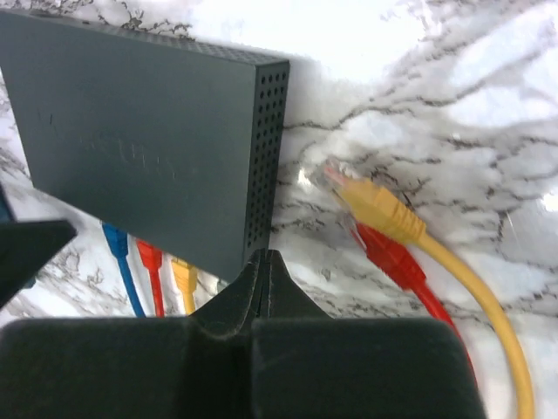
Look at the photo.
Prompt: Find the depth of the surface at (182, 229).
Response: 163 mm

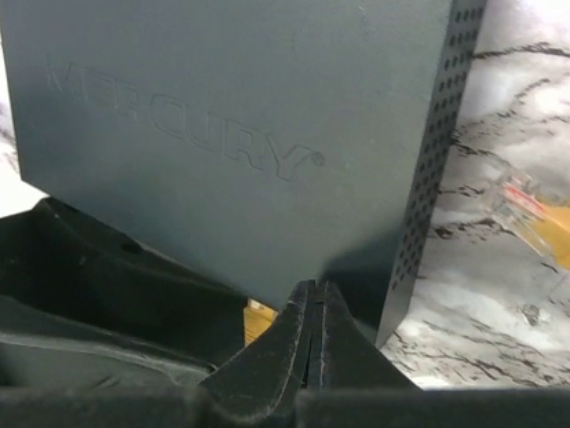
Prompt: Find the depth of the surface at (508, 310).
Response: 148 mm

